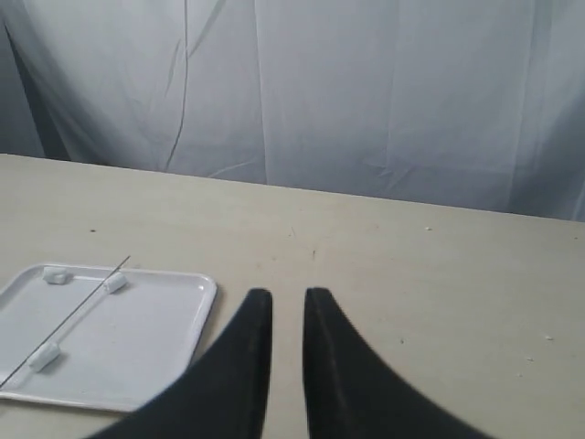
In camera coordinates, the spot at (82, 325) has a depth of 21 inches.
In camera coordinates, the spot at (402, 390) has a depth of 3 inches.
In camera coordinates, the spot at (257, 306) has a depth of 4 inches.
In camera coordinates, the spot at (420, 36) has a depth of 29 inches.
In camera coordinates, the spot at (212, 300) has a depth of 22 inches.
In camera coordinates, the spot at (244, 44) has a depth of 32 inches.
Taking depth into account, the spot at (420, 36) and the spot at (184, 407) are 30 inches apart.
